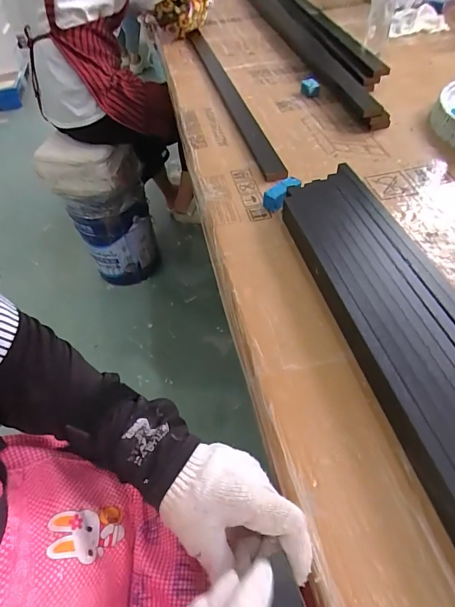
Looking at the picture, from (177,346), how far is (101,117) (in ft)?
2.454

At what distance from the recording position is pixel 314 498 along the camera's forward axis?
0.993 feet

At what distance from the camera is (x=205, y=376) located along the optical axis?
4.001ft

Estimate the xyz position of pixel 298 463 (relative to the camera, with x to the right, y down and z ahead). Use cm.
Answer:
(6.1, 13.8, 31.9)

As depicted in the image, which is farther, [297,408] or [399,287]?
[399,287]

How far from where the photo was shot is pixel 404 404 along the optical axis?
1.024 ft

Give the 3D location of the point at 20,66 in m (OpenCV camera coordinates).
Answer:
(-1.256, -1.441, 2.253)

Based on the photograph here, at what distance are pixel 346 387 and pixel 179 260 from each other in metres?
1.342

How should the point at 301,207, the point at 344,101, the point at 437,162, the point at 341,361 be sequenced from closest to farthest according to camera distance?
the point at 341,361
the point at 301,207
the point at 437,162
the point at 344,101

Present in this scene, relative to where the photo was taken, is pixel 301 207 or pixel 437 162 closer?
pixel 301 207

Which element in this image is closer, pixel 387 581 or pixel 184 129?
pixel 387 581

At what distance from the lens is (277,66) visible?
0.810m

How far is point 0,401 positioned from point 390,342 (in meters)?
0.344

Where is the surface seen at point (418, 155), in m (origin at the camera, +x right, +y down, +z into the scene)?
(0.300, -0.233, 0.584)

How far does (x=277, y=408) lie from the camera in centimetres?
34.4

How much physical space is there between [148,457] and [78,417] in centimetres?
6.6

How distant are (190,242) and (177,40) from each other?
80.1cm

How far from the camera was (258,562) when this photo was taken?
0.259m

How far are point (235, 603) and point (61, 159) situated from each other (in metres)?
1.155

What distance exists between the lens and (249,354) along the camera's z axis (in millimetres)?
399

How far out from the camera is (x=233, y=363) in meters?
1.183

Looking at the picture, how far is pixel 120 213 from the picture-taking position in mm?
1209

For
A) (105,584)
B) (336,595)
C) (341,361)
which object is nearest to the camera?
(336,595)
